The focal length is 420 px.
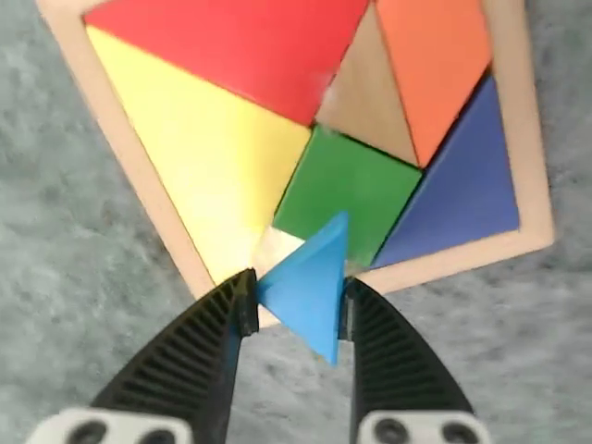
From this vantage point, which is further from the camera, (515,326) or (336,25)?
(515,326)

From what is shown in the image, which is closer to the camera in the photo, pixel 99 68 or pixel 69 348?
pixel 99 68

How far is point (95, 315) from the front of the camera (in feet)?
0.56

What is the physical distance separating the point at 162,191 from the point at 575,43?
13.4 centimetres

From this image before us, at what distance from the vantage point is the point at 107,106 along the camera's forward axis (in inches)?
5.19

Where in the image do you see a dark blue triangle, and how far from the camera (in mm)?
(462,190), 135 mm

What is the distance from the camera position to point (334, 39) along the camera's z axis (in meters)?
0.12

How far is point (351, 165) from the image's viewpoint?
0.435 ft

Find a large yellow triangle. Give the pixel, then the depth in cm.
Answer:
[204,177], 13.9 cm

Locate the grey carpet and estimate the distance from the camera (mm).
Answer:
[55, 232], 157 mm

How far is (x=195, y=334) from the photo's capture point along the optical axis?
99mm

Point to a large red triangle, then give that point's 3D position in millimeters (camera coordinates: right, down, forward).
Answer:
(251, 47), at (-16, -51, 122)

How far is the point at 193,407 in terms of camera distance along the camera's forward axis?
8.1 centimetres

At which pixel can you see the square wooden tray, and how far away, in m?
(532, 139), 0.128 m

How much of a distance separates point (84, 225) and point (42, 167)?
0.02m

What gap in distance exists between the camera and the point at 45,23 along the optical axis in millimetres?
129

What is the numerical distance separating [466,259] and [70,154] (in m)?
0.14

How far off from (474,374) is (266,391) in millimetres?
86

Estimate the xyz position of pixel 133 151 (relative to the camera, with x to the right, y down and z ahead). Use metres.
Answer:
(-0.056, -0.023, 0.137)

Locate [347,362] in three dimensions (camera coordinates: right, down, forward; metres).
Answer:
(0.017, 0.057, 0.170)

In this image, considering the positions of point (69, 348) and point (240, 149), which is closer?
point (240, 149)

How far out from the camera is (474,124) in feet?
0.41
